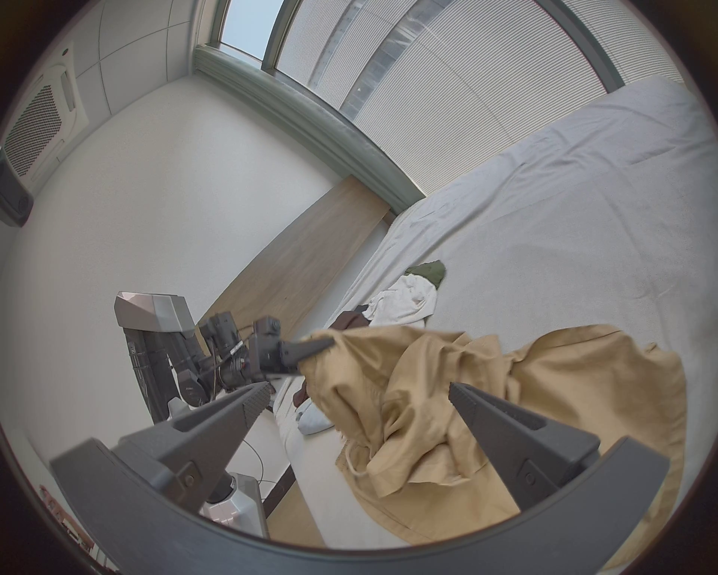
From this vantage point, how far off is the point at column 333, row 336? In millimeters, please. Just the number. 243
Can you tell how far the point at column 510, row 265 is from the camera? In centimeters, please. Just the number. 30.5
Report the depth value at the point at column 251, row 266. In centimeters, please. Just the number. 89.3
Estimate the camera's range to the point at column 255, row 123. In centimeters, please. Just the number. 109.0
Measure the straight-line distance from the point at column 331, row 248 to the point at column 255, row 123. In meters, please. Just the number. 1.207
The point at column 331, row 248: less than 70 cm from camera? No
